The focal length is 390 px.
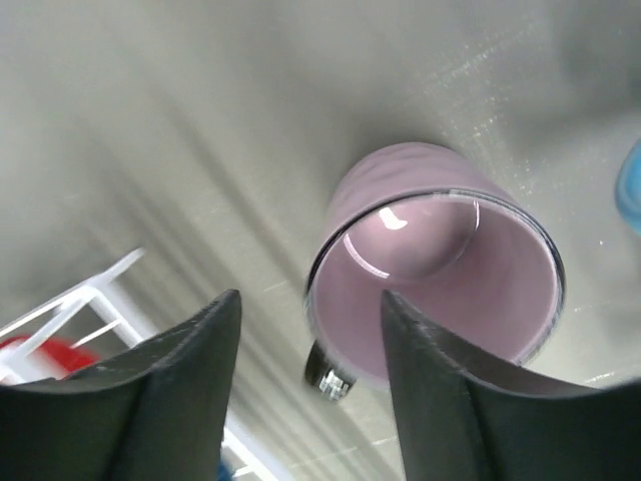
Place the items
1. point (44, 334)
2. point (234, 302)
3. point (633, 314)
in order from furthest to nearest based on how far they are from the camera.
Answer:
point (633, 314) → point (44, 334) → point (234, 302)

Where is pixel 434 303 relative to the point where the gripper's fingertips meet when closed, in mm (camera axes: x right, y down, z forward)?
(62, 10, 50)

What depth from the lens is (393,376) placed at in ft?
0.412

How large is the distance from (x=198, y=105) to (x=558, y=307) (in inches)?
7.20

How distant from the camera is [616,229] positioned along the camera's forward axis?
0.206 metres

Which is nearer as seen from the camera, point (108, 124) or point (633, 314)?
point (108, 124)

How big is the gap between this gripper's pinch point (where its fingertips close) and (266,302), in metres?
0.108

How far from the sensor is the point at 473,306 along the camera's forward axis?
179mm

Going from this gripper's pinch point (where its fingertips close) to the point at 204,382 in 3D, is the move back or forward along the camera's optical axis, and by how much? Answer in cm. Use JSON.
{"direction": "back", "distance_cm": 5.1}

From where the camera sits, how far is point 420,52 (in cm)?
17.8

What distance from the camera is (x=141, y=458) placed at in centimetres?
6.5

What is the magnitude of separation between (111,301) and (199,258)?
0.188 feet

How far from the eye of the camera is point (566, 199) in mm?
202

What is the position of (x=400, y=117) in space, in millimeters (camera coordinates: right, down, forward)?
(39, -62, 192)

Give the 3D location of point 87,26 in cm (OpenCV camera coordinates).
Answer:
(-11.2, -10.5, 18.7)

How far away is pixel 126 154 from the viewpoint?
0.215 meters

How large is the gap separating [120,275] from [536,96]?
0.256 m

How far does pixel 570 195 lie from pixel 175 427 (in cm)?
20.9

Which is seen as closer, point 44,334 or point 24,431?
point 24,431

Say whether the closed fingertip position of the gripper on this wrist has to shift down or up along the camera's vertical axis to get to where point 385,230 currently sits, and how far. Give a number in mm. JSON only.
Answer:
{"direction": "up", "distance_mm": 27}

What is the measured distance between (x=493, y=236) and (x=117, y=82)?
8.00 inches

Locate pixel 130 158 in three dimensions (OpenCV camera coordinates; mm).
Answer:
(-105, -47, 216)

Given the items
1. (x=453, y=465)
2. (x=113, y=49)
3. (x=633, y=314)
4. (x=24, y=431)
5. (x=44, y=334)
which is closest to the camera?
(x=24, y=431)

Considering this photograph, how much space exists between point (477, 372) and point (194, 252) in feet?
0.644

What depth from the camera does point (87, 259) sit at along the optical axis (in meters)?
0.249

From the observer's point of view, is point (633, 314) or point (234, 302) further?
point (633, 314)

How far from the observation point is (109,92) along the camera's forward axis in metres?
0.200
